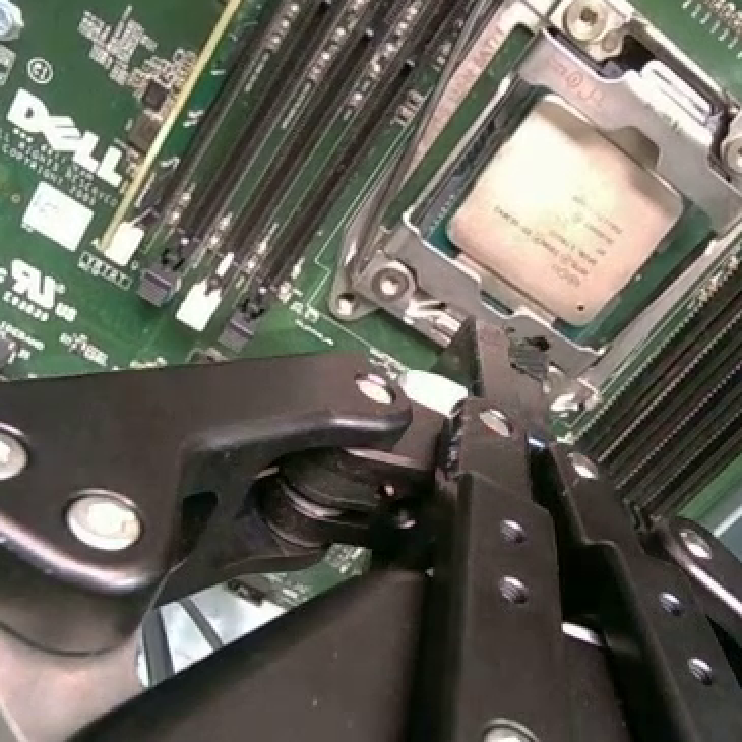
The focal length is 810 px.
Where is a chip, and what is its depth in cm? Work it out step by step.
Location: (564, 216)
Endpoints: (490, 161), (636, 273)
Size in the image = sqrt((636 - 490)**2 + (273 - 161)**2) = 184 px
Real size ~ 4.3 cm
Distance = focal length * real size / size in the image = 810 * 4.3 / 184 = 18.9 cm
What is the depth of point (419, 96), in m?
0.174
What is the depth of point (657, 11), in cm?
16.7
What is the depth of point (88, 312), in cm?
19.8
